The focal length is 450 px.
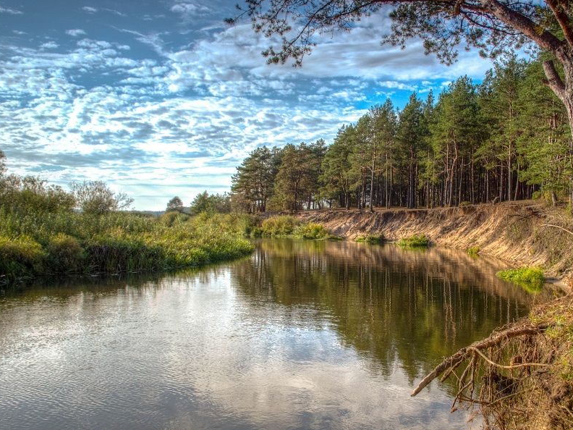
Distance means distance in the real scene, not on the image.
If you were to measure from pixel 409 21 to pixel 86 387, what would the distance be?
8.52 meters

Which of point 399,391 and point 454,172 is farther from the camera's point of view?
point 454,172

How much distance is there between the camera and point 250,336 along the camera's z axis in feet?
35.5

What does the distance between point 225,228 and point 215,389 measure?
40283mm

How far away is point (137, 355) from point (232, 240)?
968 inches

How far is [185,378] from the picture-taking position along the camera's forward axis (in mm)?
8151

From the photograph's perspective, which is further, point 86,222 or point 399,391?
point 86,222

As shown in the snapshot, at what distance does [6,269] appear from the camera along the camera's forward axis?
58.6 ft

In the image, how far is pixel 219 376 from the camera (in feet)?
27.1

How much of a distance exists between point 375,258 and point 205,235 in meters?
12.0

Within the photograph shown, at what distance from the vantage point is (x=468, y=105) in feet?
135

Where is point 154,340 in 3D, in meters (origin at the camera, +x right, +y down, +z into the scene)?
(-2.91, 2.82, 10.54)

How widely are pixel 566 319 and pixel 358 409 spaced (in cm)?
325

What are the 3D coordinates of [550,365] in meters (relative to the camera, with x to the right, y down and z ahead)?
(2.80, 1.60, 4.44)

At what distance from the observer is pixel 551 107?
2470 centimetres

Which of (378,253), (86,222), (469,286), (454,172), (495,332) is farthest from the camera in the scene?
(454,172)

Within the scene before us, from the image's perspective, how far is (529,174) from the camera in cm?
2832

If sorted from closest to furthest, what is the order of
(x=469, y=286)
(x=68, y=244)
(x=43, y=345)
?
1. (x=43, y=345)
2. (x=469, y=286)
3. (x=68, y=244)

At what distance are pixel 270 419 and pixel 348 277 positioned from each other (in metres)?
14.5

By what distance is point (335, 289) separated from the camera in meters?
17.5

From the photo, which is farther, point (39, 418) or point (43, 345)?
point (43, 345)

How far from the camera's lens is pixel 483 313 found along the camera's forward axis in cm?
1223

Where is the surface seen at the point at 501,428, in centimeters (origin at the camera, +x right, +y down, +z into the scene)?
(223, 222, 441)
